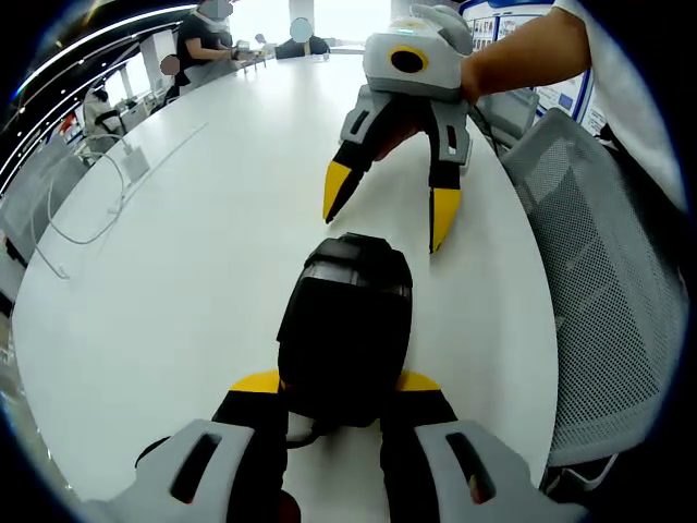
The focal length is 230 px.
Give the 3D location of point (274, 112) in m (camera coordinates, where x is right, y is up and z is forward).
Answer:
(-0.137, 0.308, 0.377)

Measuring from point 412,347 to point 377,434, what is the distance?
66mm

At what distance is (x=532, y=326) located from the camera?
0.155m

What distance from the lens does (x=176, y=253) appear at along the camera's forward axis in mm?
189

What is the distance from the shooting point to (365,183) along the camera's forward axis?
0.794 ft

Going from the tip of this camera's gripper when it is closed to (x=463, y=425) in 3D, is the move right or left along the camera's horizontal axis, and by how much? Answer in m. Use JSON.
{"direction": "right", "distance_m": 0.037}

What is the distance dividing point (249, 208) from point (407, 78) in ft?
0.624

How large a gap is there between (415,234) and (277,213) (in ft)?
0.439

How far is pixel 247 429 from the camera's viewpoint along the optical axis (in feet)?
0.188

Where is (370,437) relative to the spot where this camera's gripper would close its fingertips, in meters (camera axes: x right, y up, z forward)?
(0.014, -0.048, -0.003)

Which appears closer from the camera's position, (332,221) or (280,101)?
(332,221)

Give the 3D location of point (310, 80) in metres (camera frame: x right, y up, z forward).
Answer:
(-0.104, 0.604, 0.568)

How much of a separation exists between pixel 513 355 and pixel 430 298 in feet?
0.307

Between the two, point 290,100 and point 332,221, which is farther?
point 290,100

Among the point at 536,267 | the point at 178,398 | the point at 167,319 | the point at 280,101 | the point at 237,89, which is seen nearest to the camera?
the point at 178,398

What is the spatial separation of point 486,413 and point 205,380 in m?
0.209

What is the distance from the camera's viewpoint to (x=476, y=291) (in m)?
0.174

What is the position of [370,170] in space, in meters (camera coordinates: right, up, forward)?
(0.033, 0.113, 0.257)

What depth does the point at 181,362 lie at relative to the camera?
0.135 m

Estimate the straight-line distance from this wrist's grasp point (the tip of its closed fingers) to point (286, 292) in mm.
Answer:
82

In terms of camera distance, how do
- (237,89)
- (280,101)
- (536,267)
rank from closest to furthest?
(536,267)
(280,101)
(237,89)

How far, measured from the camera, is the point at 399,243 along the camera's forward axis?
0.198m

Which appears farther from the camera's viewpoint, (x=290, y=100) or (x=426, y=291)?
(x=290, y=100)

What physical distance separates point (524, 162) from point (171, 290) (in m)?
0.494

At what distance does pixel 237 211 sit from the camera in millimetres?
217

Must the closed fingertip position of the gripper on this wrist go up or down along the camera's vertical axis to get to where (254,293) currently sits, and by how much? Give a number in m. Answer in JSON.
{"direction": "up", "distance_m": 0.036}

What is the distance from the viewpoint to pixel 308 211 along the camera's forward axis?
0.710 feet
